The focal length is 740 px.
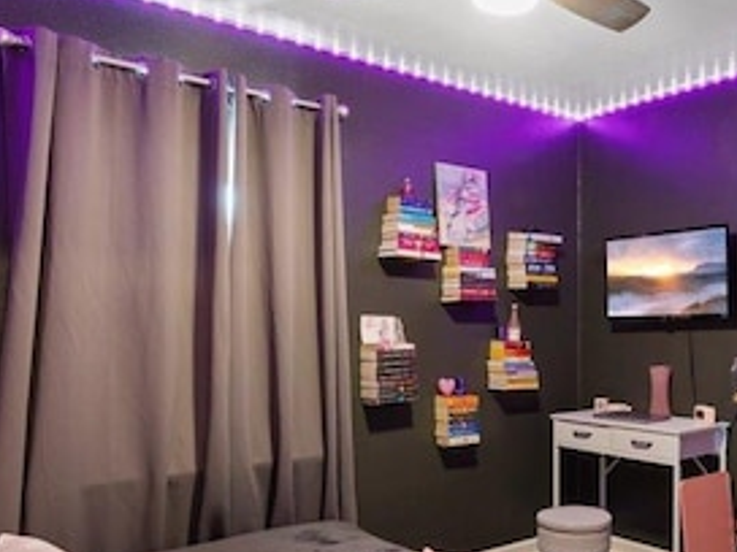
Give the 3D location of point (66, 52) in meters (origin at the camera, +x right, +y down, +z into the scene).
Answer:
(-0.99, -0.75, 2.95)

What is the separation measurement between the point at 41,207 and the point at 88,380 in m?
0.60

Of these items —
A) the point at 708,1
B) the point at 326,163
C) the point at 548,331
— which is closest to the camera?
the point at 708,1

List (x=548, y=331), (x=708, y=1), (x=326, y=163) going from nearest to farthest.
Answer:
(x=708, y=1), (x=326, y=163), (x=548, y=331)

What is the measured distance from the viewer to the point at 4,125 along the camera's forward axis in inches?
116

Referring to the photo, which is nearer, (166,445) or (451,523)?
(166,445)

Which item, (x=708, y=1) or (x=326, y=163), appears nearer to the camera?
(x=708, y=1)

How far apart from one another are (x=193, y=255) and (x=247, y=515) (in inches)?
40.8

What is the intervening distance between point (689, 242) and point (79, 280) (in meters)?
2.68

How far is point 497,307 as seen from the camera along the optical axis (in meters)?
3.97

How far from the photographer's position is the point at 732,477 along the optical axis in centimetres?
331

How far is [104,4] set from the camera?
3165 millimetres

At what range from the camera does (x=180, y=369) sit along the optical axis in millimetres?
3055

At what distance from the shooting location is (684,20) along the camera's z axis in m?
3.03

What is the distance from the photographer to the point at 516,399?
13.0 feet

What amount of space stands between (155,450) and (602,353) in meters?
2.39

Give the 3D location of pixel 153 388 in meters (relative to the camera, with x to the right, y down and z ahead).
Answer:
(-0.76, 0.43, 2.96)

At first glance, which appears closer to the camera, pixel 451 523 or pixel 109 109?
pixel 109 109

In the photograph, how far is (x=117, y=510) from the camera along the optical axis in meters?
2.88

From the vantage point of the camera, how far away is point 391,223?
11.7 ft

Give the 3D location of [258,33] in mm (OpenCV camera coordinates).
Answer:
(-418, -1015, 3472)

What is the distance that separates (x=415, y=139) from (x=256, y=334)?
4.20ft

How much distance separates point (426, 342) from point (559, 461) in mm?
967
